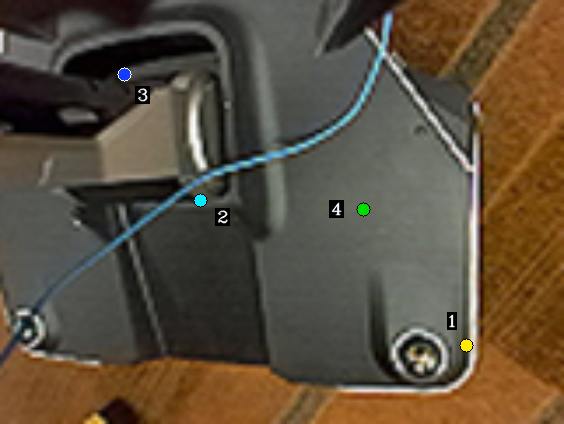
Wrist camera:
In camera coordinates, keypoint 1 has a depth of 423 millimetres.
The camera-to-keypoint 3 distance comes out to 456 millimetres.
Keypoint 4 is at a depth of 415 millimetres.
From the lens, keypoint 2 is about 402 millimetres away.
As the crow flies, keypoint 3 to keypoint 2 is 184 millimetres.
